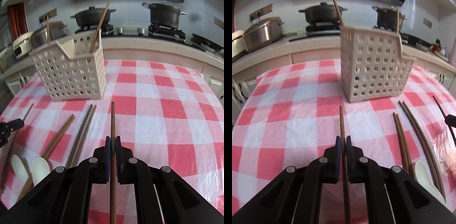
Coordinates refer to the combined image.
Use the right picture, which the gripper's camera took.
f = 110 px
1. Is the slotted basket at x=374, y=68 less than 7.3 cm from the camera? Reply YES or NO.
NO
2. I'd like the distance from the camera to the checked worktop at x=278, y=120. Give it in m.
0.186 m
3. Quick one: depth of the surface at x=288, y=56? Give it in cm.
34.6 cm
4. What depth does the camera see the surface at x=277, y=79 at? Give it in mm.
299 mm
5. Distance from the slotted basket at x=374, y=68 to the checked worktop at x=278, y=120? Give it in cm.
21.0 cm
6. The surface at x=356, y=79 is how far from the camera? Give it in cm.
18.2 cm
